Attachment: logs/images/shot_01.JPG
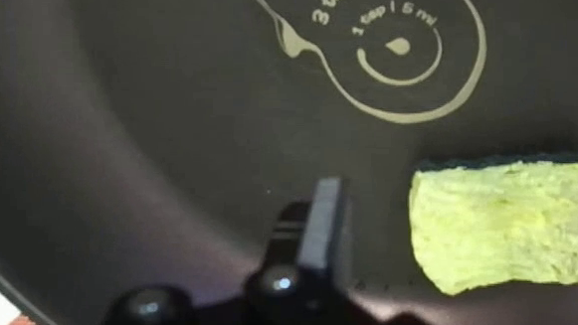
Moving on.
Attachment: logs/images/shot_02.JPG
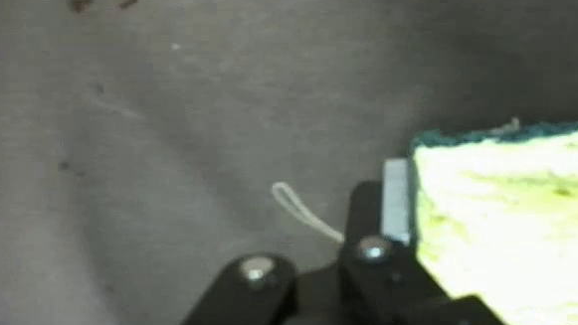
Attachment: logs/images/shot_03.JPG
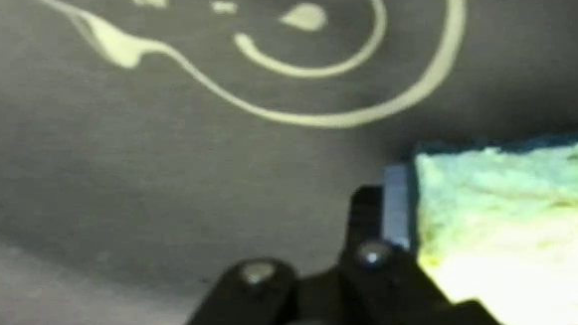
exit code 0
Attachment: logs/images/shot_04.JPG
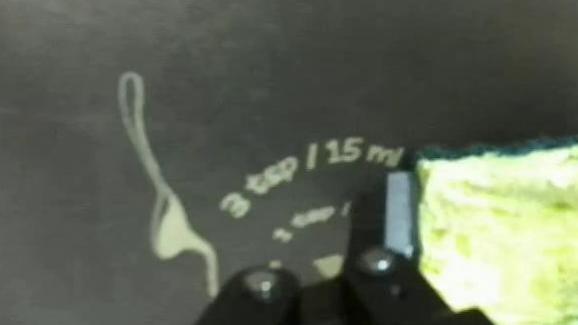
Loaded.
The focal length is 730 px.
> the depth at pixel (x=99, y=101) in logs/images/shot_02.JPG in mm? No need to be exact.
Depth: 185 millimetres.
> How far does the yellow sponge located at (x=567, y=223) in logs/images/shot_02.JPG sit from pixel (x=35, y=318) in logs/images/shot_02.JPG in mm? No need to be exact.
About 143 millimetres.
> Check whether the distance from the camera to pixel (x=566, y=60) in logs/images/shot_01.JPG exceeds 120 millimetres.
Yep
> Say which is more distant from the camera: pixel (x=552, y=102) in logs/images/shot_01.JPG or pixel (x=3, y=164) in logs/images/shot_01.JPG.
I think pixel (x=3, y=164) in logs/images/shot_01.JPG.
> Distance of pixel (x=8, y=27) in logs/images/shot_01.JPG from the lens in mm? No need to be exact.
271 millimetres.
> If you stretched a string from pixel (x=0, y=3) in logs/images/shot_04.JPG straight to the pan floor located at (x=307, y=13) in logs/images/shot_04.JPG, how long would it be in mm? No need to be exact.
Straight line: 57 millimetres.
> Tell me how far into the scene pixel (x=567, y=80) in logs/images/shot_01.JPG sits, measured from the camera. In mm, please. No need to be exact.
About 231 millimetres.
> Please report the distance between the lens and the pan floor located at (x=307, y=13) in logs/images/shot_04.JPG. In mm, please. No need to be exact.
Its depth is about 151 millimetres.
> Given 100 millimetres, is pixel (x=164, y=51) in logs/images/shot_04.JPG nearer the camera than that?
Nope
